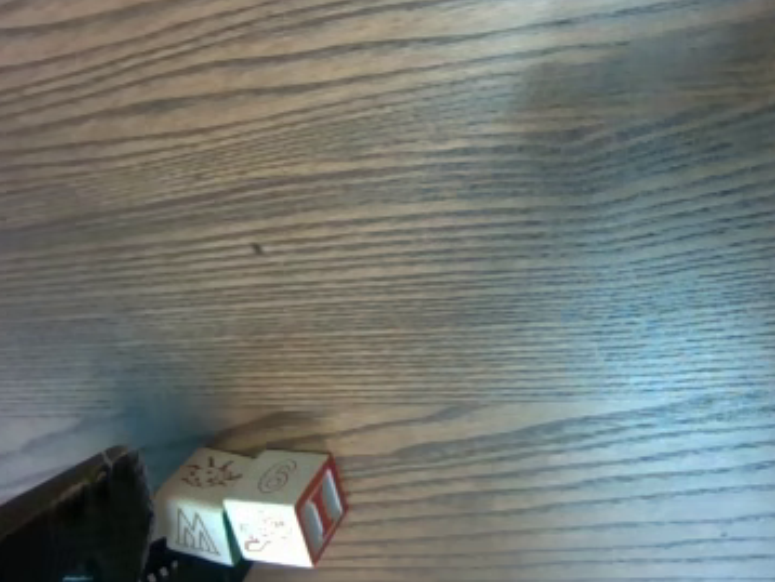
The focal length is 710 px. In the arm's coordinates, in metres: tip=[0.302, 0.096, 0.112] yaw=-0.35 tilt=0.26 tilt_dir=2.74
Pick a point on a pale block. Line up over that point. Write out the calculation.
Pale block: at (286, 503)
Where the gripper would land: (595, 186)
Gap right in the picture ≈ -0.098 m
Gap up in the picture ≈ -0.122 m
Picture right, in the arm's axes = (cos(yaw), sin(yaw)) = (cos(-0.35), sin(-0.35)) = (0.939, -0.343)
Picture up, in the arm's axes = (-sin(yaw), cos(yaw)) = (0.343, 0.939)
Move = gap right × picture right + gap up × picture up = -0.098 × (0.939, -0.343) + (-0.122) × (0.343, 0.939) = (-0.134, -0.081) m
New position = tip + move = (0.302, 0.096) + (-0.134, -0.081) = (0.168, 0.015) m
Length of the move = √((-0.134)² + (-0.081)²) = 0.157 m
Lined up before the move (within 0.02 m)? 0.157 ≥ 0.02, so no
